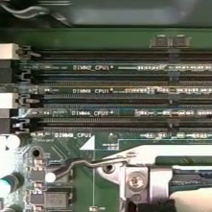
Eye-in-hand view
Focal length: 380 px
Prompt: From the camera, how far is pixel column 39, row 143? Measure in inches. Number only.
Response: 6.9

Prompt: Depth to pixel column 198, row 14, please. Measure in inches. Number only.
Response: 6.0

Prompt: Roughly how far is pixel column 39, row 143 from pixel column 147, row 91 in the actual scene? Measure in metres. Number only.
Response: 0.053

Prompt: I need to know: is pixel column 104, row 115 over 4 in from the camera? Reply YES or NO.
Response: YES

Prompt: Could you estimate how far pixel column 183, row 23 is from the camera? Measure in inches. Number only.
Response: 6.6

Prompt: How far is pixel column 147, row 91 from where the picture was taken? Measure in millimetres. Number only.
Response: 169

